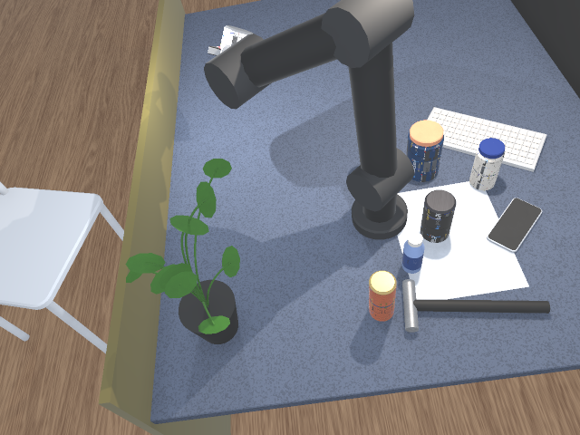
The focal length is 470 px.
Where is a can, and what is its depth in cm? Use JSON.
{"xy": [381, 295], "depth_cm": 90.0}
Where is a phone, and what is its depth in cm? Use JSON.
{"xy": [514, 225], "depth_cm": 108.3}
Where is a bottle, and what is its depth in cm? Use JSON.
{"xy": [413, 253], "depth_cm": 99.1}
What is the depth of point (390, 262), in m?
1.081
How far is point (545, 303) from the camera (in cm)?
94.9
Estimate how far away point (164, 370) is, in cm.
100.6
